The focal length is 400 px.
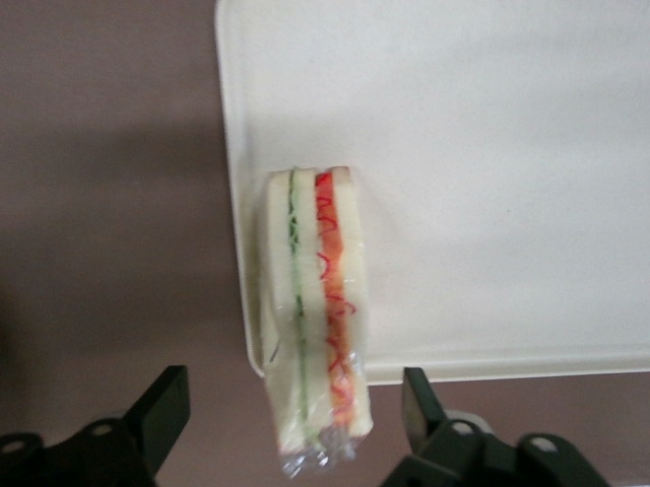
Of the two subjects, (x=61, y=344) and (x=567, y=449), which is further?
(x=61, y=344)

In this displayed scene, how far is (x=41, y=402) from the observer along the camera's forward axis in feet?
0.968

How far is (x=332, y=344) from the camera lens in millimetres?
195

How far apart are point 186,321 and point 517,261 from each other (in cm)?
23.4

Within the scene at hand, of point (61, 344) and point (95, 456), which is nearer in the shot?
point (95, 456)

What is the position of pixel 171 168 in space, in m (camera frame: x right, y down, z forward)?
(-0.094, -0.048, 0.235)

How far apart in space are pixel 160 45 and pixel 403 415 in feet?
0.712

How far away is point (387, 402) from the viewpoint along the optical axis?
31.6 cm

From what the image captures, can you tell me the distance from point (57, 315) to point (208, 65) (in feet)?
0.644

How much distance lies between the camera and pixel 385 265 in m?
0.266

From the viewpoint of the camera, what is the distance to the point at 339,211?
0.228 metres

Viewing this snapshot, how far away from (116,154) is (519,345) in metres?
0.308

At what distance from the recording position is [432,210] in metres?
0.253

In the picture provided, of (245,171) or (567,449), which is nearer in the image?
(567,449)

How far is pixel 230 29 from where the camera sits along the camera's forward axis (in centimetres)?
20.6

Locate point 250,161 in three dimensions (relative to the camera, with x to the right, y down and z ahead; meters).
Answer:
(-0.046, -0.052, 0.234)

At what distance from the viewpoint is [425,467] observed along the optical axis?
85 millimetres
